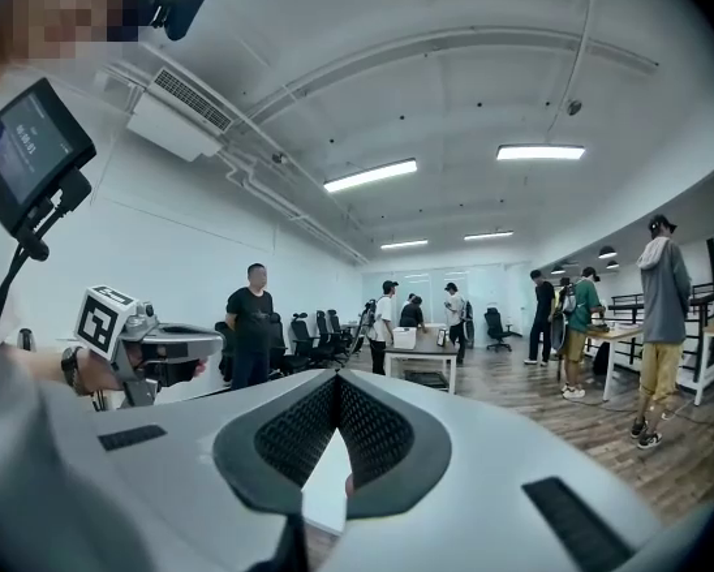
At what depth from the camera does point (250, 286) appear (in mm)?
1791

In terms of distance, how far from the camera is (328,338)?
14.783 feet

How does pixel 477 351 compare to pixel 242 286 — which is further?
pixel 477 351

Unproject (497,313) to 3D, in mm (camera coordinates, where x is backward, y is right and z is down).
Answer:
(-4924, 3884, 776)

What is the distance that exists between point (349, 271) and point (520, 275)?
509.3cm

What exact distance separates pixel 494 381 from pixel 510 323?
10.120 ft

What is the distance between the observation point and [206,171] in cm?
203.6

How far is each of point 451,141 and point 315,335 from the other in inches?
177.98

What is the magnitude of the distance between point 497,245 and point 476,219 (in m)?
0.974

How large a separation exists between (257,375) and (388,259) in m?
5.194

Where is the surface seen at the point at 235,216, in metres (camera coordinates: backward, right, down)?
(-2.547, -1.824, -1.040)

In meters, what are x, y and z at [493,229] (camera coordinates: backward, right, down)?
(-5.148, 4.034, -1.600)

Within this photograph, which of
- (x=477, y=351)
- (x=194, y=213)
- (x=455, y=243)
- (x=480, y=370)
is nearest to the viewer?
(x=194, y=213)

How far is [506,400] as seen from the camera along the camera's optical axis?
2020 millimetres

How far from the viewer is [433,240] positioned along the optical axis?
5.809 meters

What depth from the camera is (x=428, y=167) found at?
3216 mm

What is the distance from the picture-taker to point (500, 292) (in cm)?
504.9

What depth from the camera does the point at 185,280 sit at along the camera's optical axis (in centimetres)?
187.7

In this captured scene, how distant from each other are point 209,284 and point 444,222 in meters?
5.799

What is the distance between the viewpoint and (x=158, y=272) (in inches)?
61.46

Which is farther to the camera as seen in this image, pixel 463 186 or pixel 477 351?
pixel 477 351

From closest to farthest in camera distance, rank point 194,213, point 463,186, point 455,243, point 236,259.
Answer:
point 194,213
point 236,259
point 463,186
point 455,243

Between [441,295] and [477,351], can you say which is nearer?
[477,351]
